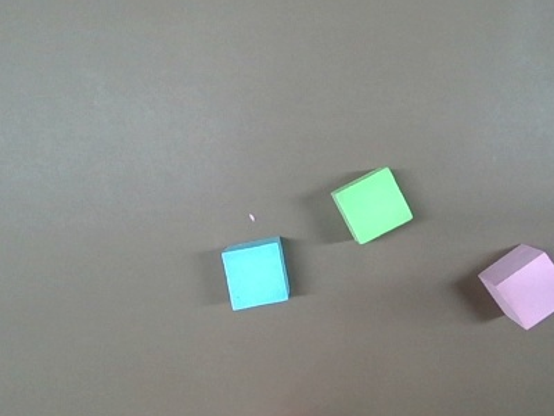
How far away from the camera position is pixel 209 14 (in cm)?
59.2

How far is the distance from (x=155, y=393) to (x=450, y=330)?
0.35 m

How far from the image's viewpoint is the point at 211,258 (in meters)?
0.61

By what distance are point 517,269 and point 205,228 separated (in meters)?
0.34

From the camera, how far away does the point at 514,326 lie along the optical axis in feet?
1.99

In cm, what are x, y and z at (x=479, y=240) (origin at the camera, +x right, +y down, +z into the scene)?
(23.2, 3.7, 60.2)

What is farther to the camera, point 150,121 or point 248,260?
point 150,121

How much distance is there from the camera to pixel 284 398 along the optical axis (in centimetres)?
61.9

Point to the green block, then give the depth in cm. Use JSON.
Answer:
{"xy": [371, 204], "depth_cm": 53.9}

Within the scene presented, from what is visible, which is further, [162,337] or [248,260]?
[162,337]

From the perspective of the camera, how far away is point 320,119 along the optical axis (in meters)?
0.60

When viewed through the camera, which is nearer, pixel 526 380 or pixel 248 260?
pixel 248 260

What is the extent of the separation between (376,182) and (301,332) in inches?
7.81

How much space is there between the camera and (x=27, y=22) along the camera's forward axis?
59.7 centimetres

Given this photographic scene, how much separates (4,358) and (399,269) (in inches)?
18.42

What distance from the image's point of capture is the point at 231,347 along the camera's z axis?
2.023ft

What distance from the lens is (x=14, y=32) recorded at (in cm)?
59.8

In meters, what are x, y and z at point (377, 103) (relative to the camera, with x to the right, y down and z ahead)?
(0.111, -0.114, 0.594)
